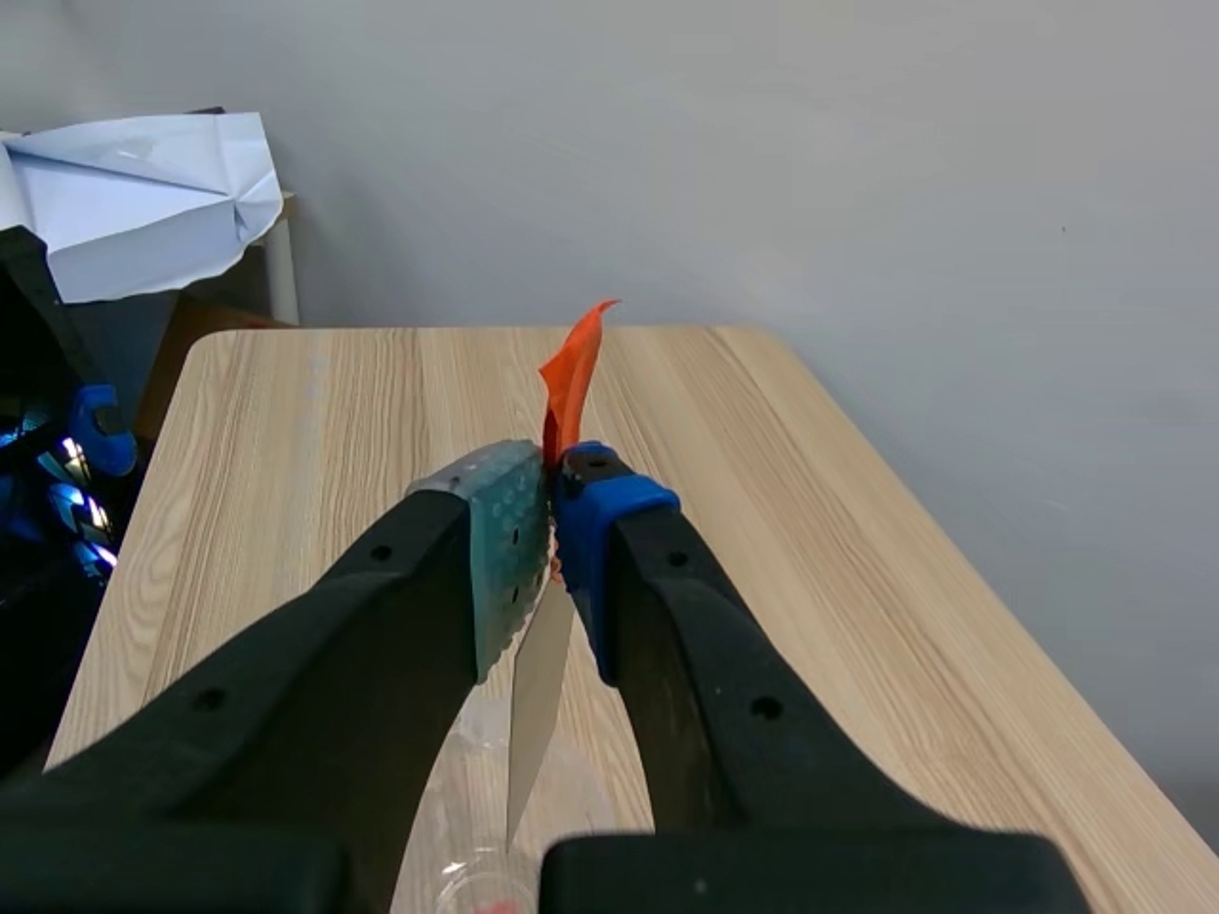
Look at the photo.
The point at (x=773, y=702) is thirty-two centimetres above the tabletop.
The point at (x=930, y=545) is zero centimetres above the tabletop.
